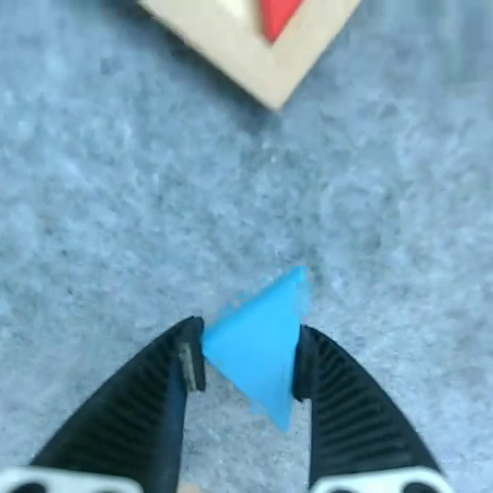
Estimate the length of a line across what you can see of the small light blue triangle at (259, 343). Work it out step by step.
True size ≈ 2.3 cm
Edge pixels: (203, 335), (295, 349)
Apparent size = √((295 − 203)² + (349 − 335)²) = 93 px
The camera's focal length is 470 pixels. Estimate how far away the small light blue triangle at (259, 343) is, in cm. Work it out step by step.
Depth = focal length × true size / apparent size = 470 × 2.3 / 93 = 11.6 cm
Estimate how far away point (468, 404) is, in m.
0.153
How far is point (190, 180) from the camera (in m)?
0.122
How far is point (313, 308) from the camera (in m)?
0.138
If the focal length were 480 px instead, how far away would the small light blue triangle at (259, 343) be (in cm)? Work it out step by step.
Depth = focal length × true size / apparent size = 480 × 2.3 / 93 = 11.9 cm
